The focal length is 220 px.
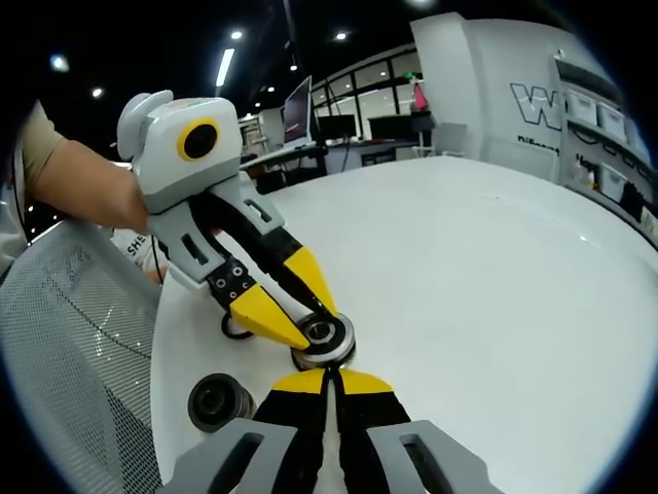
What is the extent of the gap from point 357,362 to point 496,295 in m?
0.128

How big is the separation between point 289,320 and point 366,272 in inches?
4.11

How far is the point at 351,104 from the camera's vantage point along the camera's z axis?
9.126 ft

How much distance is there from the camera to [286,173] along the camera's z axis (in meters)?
2.258

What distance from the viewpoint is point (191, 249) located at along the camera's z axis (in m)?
0.112

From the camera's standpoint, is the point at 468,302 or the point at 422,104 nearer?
the point at 468,302

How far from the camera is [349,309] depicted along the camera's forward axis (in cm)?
16.7

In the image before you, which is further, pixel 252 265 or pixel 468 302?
pixel 252 265

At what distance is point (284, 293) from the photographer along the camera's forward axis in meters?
0.197

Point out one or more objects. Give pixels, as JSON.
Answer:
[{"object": "mesh chair", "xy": [72, 310]}]

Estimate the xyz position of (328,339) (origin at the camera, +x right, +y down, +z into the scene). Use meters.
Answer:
(-0.002, 0.047, 0.125)

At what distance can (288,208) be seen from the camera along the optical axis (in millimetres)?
408

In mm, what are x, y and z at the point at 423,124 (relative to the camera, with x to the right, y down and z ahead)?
(814, -1218, 1542)

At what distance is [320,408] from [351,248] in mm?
188

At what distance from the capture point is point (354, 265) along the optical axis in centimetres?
21.6

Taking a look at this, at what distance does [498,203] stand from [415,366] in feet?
1.155

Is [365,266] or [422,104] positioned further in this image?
[422,104]

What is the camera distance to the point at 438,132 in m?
1.532
